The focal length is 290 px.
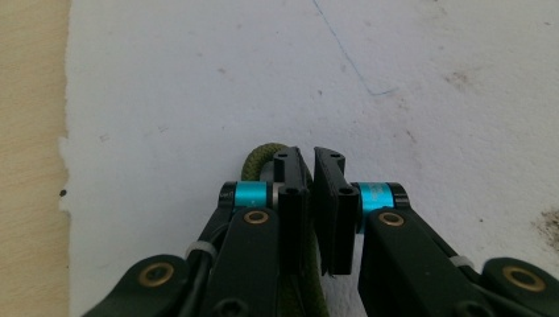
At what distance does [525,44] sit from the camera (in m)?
0.14

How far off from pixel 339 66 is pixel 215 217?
9.8 cm

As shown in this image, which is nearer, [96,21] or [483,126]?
[483,126]

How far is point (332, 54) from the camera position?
14.2 cm

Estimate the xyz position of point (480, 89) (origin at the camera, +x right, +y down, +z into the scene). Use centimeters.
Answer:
(9.3, -3.1, 13.0)

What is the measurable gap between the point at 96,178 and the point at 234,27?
0.329 ft

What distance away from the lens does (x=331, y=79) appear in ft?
0.44

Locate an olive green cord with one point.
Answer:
[259,157]

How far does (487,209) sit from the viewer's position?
0.350 feet

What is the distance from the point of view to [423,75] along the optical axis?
134 millimetres

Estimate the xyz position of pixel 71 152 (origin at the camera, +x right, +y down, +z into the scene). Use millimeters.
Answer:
(-90, -2, 124)

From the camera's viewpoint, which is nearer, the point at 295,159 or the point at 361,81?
the point at 295,159

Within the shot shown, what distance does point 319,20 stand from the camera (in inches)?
6.00

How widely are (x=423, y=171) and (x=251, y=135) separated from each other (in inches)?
2.85

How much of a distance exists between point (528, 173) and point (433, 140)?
37 millimetres

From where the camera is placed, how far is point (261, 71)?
0.455 feet

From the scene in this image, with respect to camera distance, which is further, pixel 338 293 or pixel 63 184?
pixel 63 184

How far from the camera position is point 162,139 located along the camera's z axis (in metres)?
0.12
